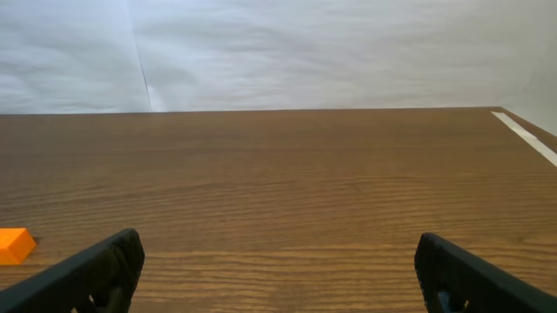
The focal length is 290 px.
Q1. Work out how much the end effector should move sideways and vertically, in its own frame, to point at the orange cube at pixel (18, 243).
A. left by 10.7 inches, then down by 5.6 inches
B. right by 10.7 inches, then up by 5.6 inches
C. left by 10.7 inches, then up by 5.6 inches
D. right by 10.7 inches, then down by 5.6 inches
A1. A. left by 10.7 inches, then down by 5.6 inches

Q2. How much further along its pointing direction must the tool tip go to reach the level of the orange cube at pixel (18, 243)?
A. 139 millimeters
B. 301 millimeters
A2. A. 139 millimeters

